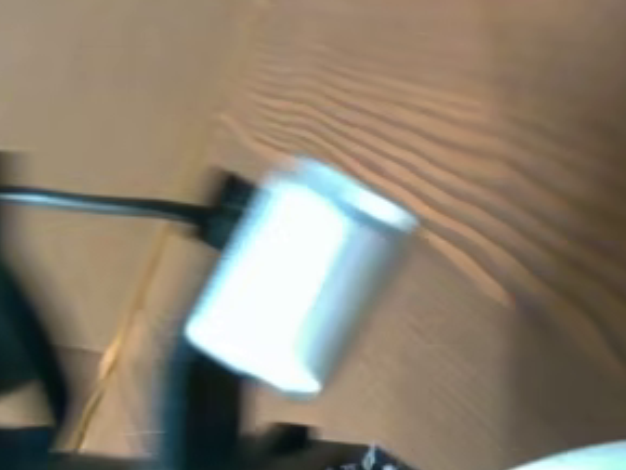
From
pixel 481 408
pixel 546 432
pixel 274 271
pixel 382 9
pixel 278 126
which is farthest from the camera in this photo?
pixel 278 126

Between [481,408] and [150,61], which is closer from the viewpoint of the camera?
[481,408]

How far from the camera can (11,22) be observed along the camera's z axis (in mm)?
603

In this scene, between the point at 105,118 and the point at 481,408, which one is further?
the point at 105,118

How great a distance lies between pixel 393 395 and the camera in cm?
33.0

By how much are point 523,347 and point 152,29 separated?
1.618 feet

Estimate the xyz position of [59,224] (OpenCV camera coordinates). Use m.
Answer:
(-0.235, -0.009, 0.672)

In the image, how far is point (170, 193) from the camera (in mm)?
699

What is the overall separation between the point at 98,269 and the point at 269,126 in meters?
0.25

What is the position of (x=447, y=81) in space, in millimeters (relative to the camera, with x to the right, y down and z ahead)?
(72, -81, 375)

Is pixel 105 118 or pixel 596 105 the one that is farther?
pixel 105 118

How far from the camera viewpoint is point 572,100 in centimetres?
29.1

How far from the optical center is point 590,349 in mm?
244

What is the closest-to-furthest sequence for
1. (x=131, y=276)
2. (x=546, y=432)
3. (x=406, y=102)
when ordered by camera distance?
(x=546, y=432), (x=406, y=102), (x=131, y=276)

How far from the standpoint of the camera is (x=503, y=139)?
32.1 centimetres

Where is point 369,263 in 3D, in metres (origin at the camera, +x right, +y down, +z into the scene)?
(0.011, 0.005, 0.129)

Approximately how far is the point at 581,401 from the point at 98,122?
1.730 ft

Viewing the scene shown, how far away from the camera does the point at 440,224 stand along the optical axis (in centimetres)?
34.1

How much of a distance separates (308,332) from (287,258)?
0.55 inches

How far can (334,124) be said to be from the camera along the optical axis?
1.538ft

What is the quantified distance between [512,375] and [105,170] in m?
0.49

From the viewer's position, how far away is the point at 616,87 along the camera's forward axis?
0.898 feet

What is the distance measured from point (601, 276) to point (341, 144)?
231mm
